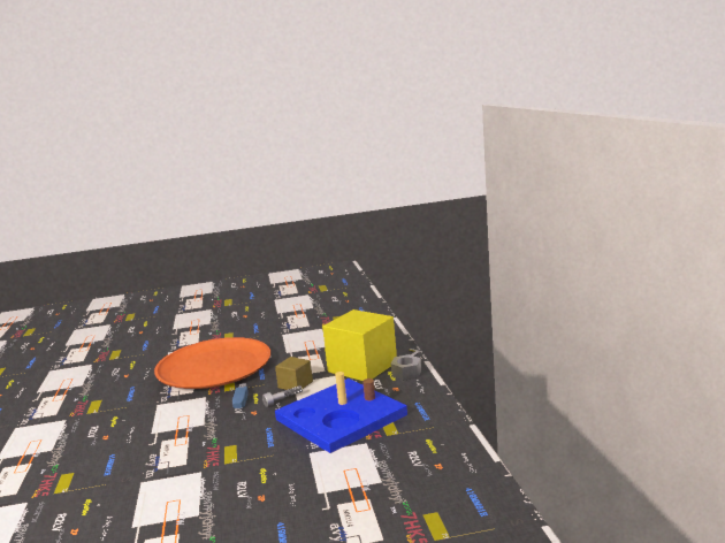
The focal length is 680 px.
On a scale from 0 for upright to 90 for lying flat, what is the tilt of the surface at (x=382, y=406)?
about 90 degrees
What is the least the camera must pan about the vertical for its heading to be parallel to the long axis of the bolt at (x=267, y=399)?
about 60 degrees
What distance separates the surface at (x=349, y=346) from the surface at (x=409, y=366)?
about 7.4 centimetres
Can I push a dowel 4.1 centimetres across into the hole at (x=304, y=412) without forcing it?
no
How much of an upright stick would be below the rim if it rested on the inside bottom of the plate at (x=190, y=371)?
about 1.0 centimetres
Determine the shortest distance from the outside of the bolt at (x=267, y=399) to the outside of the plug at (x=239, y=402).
about 2.1 centimetres
